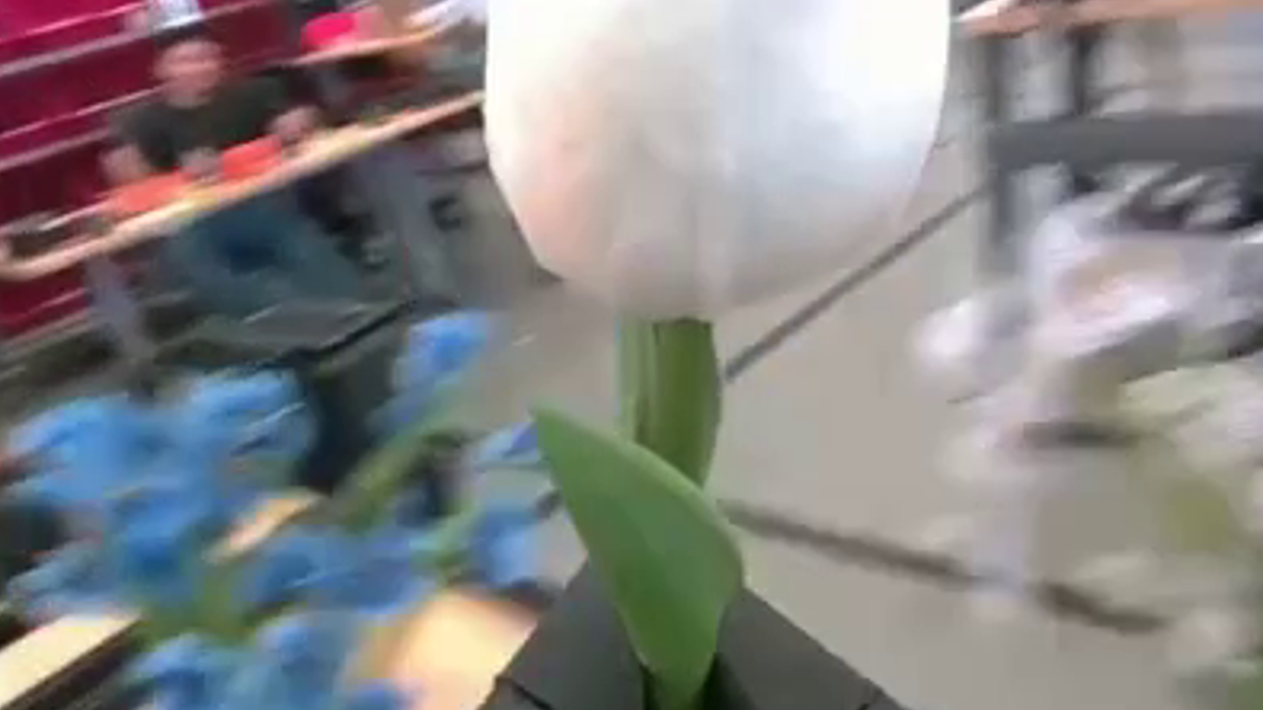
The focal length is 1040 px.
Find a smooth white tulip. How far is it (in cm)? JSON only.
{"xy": [721, 55], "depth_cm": 8.1}
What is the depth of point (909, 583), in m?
2.00
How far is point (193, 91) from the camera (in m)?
3.35
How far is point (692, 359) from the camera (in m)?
0.10
